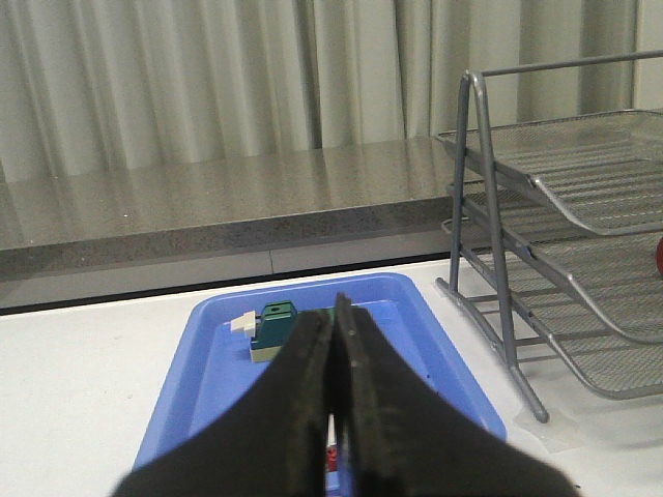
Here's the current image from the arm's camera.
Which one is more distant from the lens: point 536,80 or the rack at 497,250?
Point 536,80 is more distant.
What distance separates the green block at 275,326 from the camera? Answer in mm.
Looks like 515mm.
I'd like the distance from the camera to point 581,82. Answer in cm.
Approximately 124.3cm.
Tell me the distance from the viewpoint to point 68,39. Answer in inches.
Close to 45.3in.
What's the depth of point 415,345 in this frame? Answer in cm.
Around 51.8cm.
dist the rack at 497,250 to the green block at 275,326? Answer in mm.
Looks like 229mm.
